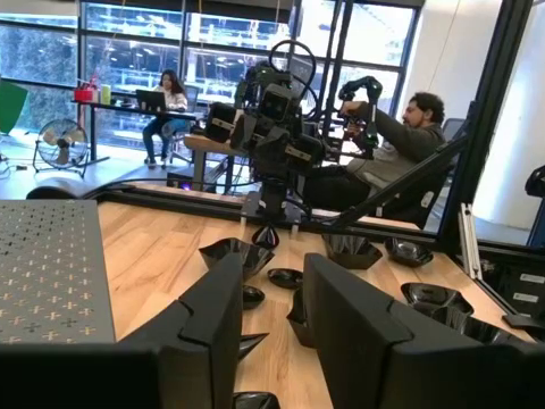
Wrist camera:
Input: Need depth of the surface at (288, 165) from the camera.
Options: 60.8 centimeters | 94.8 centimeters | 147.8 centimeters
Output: 60.8 centimeters
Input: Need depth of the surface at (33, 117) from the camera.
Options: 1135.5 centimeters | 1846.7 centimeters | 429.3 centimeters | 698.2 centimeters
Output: 429.3 centimeters
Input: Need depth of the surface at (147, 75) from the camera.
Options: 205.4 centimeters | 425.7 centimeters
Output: 425.7 centimeters
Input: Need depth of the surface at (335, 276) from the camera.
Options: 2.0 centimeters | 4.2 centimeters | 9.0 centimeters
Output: 9.0 centimeters
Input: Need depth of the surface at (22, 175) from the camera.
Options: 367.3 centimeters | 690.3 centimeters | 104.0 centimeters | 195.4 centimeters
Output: 367.3 centimeters
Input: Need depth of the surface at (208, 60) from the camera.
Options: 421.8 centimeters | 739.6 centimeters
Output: 421.8 centimeters
